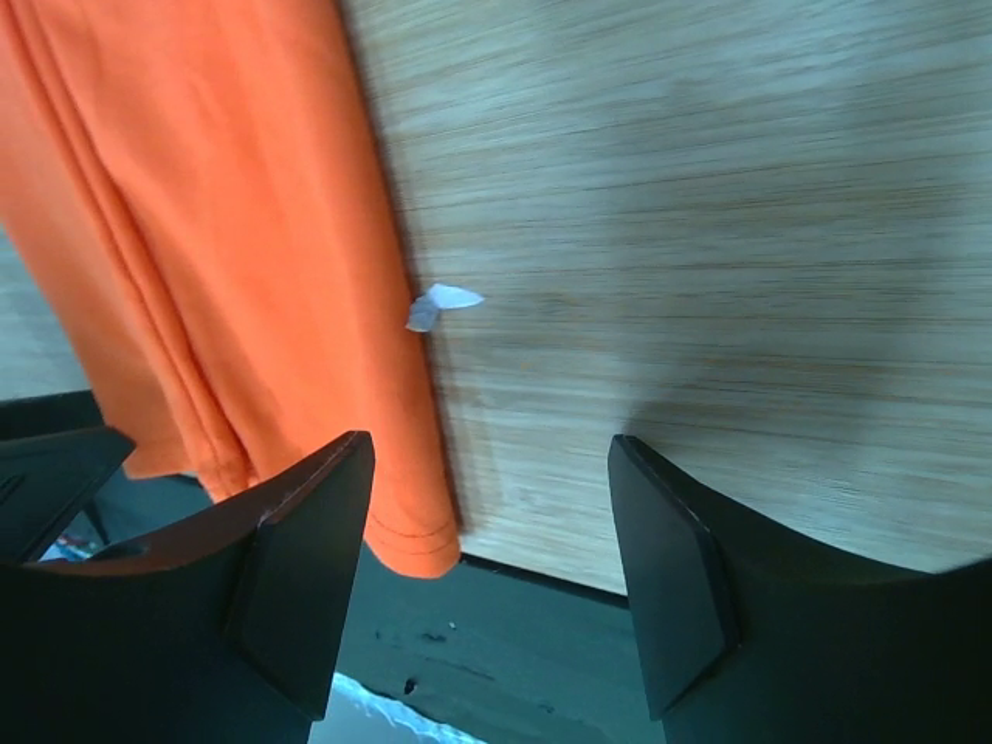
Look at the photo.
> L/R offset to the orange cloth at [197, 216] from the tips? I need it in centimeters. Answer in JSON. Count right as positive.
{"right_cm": -8.9}
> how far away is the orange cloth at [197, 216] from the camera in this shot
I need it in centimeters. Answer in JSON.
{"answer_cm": 18.3}
